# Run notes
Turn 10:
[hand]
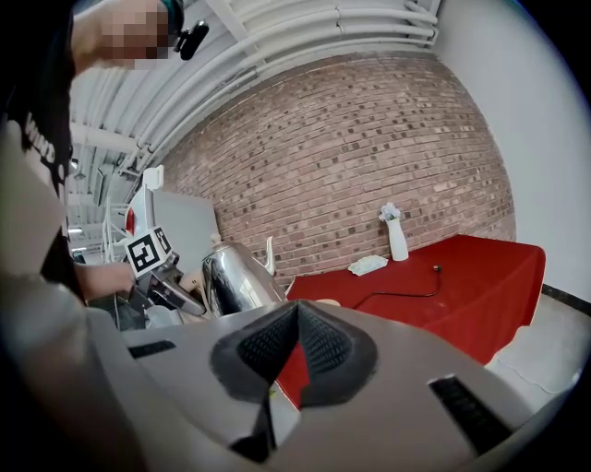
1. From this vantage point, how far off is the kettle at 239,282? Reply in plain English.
About 8.9 in from the camera.
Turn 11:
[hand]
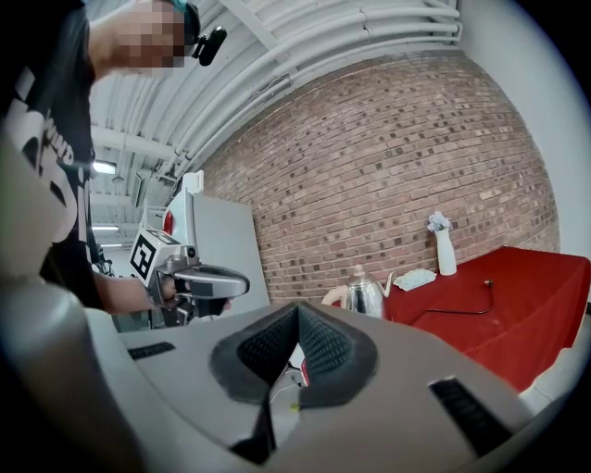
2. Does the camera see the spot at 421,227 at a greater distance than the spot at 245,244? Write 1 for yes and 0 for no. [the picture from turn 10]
0
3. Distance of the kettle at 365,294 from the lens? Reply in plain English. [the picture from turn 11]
The depth is 14.7 in.
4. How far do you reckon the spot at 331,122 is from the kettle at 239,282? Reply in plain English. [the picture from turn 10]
I'd say 43.6 in.
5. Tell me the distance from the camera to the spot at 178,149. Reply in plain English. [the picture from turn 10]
Its depth is about 50.4 in.
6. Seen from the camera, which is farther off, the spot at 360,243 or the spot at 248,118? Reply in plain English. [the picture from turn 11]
The more distant is the spot at 248,118.
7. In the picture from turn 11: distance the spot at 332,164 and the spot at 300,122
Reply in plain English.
About 20.6 in apart.
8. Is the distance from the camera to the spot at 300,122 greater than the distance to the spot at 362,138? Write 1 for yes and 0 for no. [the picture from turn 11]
1
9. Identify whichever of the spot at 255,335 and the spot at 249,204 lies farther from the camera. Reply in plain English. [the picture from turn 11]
It's the spot at 249,204.
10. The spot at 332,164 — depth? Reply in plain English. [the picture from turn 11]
It's about 34.6 in away.
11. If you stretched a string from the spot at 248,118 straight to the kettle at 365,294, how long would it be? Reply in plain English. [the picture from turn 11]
The distance is about 74.4 in.
